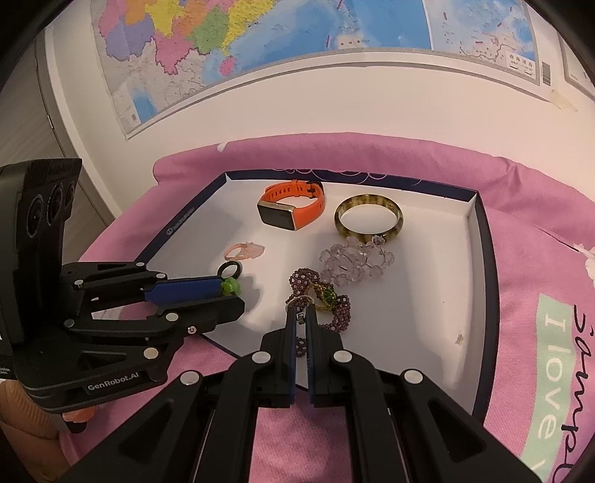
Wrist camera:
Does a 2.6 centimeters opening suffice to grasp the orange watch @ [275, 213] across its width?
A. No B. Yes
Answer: A. No
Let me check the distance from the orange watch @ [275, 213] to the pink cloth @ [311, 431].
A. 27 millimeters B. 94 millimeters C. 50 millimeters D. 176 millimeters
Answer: D. 176 millimeters
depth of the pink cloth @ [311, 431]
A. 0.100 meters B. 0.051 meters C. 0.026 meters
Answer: A. 0.100 meters
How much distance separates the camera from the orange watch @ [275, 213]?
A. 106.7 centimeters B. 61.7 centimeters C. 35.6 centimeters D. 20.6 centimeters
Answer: D. 20.6 centimeters
